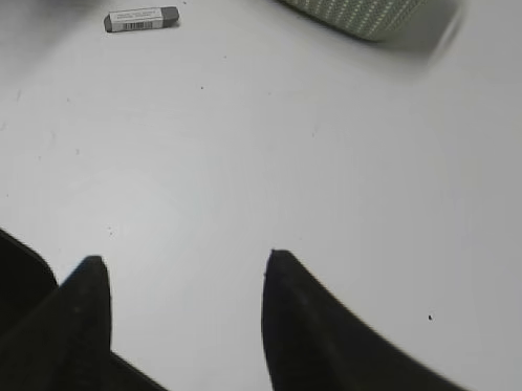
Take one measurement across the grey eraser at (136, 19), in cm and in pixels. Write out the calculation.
True size ~ 6.4 cm
Opposite edges: (104, 23), (178, 16)
Apparent size = sqrt((178 - 104)**2 + (23 - 16)**2) = 74 px
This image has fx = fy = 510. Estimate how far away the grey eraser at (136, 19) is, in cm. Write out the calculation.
Distance = focal length * true size / apparent size = 510 * 6.4 / 74 = 44.1 cm
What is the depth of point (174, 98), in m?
0.413
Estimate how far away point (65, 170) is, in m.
0.370
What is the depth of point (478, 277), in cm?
36.3
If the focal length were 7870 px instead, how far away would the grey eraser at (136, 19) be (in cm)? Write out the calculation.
Distance = focal length * true size / apparent size = 7870 * 6.4 / 74 = 680.6 cm
